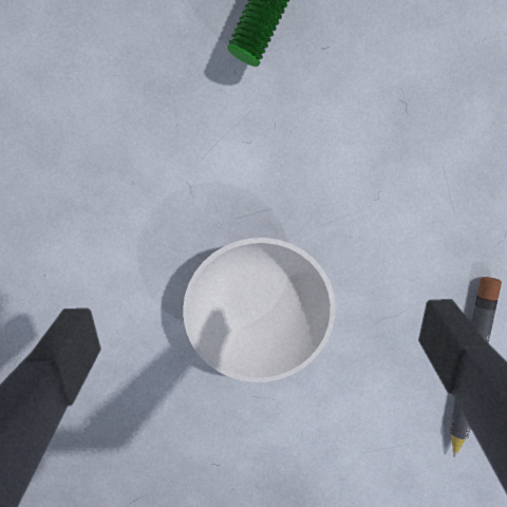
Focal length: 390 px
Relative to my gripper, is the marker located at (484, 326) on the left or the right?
right

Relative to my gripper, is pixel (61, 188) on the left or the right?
left

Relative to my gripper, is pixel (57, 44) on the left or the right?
left

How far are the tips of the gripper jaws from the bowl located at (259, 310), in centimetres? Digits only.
13.0

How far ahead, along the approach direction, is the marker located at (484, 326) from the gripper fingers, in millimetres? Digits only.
101

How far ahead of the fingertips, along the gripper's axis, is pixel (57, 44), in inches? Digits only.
6.0

